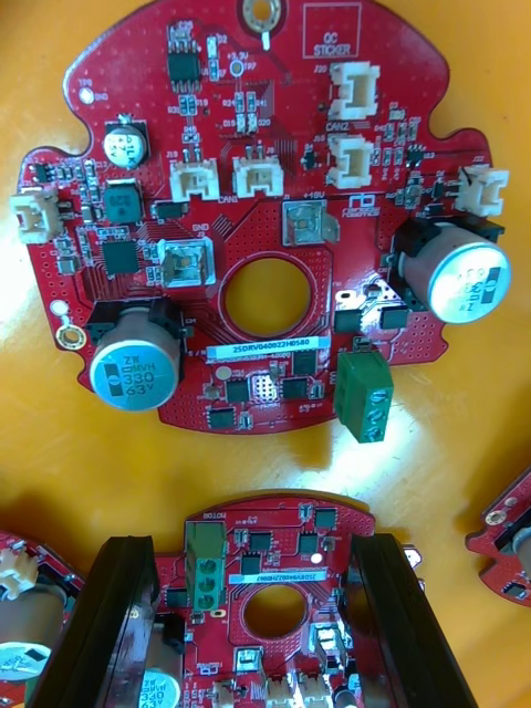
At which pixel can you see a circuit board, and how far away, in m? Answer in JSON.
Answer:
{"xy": [277, 608], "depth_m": 0.128}

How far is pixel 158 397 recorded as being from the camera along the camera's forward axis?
0.266 ft

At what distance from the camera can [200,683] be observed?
0.13 m

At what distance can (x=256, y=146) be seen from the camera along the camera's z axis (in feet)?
0.25

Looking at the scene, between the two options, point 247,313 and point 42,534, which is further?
point 42,534

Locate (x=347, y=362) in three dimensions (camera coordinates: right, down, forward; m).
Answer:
(0.021, 0.004, 0.097)

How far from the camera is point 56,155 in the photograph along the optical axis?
0.07m

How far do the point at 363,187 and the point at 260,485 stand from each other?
0.257 ft

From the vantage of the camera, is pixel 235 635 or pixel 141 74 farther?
pixel 235 635

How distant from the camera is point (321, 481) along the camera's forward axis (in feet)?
0.39

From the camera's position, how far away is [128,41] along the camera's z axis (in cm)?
6.8

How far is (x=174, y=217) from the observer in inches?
3.19

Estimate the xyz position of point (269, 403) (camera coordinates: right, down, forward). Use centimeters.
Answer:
(0.3, 1.4, 10.6)

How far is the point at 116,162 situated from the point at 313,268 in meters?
0.04

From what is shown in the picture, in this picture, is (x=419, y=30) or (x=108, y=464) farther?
(x=108, y=464)

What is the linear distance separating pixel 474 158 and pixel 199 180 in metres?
0.05

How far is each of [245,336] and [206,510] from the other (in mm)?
52

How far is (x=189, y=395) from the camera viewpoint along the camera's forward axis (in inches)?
4.02
